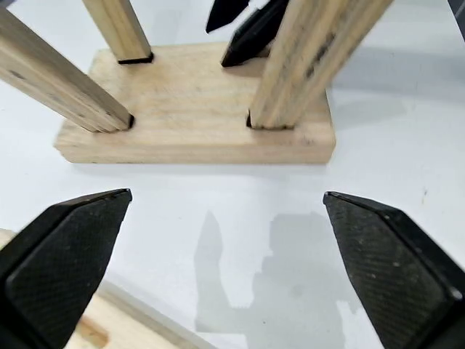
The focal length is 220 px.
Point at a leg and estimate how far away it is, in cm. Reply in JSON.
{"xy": [320, 33], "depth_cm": 9.9}
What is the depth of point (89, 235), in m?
0.072
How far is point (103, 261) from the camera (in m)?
0.080
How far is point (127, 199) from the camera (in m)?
0.098
